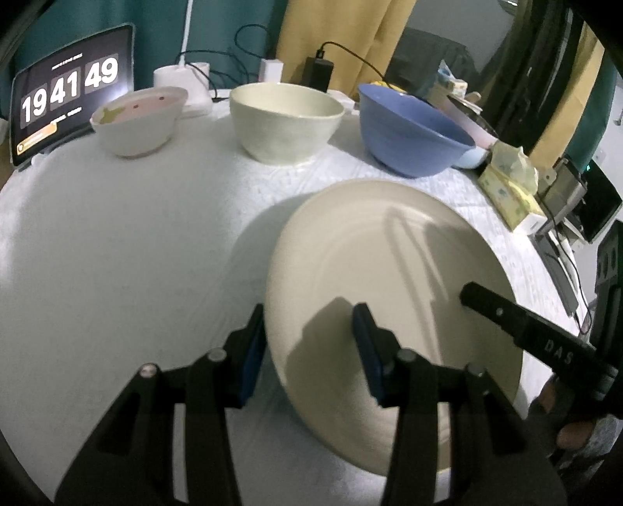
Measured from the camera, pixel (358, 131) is 340 mm away.
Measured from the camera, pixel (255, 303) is 143 mm away.
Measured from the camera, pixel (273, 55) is 327 mm away.
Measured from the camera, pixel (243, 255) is 162 mm away.
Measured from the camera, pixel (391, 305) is 142 mm away.
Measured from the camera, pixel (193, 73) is 253 mm away.
